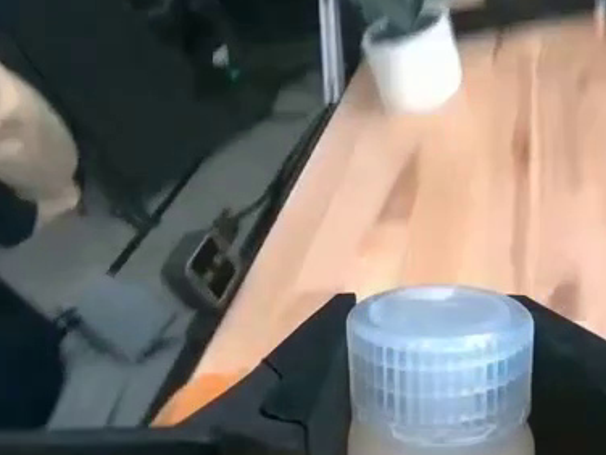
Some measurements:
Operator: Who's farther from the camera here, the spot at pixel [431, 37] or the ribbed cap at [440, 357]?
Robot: The spot at pixel [431, 37] sits farther back.
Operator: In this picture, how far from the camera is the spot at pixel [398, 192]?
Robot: 44.6 centimetres.
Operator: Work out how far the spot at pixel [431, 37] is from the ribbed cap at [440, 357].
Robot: Best guess: 48.1 centimetres.
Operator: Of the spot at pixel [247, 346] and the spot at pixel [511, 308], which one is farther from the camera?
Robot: Probably the spot at pixel [247, 346].
